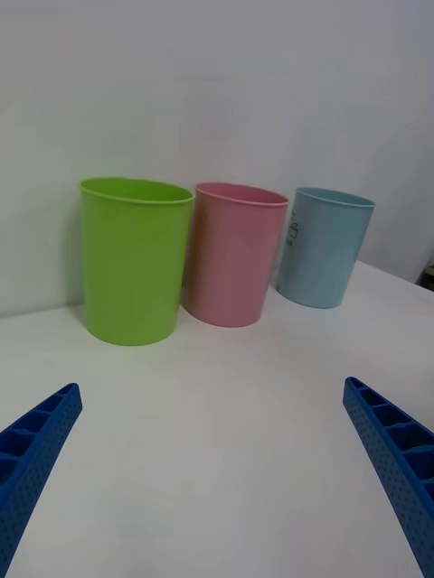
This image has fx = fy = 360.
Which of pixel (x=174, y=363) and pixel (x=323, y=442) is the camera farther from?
Pixel (x=174, y=363)
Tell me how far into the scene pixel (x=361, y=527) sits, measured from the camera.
About 32.5 centimetres
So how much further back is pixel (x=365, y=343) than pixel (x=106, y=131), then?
About 10.6 centimetres
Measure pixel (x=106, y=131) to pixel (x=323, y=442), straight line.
About 50.3 centimetres
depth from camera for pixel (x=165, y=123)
About 55.5 centimetres
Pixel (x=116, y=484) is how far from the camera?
About 32.5 centimetres
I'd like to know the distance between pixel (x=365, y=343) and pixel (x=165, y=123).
About 49.4 centimetres
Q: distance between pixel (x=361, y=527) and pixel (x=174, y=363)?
About 28.3 centimetres
